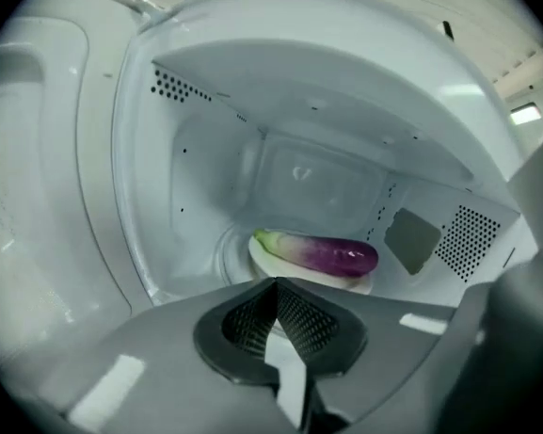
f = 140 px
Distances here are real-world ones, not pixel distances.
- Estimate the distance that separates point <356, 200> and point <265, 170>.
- 19.5cm.
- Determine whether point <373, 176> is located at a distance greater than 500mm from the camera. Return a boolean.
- False
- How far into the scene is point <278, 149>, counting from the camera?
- 25.6cm.
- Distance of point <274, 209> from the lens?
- 30.1cm.
